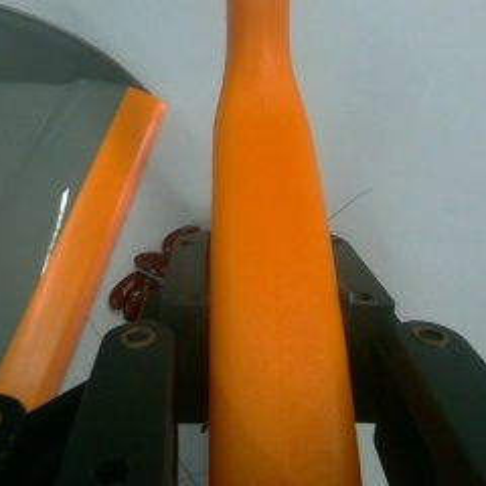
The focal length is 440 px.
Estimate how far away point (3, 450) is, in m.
0.053
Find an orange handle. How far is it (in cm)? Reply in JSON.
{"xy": [282, 430], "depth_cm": 6.5}
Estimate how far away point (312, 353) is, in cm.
7.1
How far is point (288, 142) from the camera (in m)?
0.093
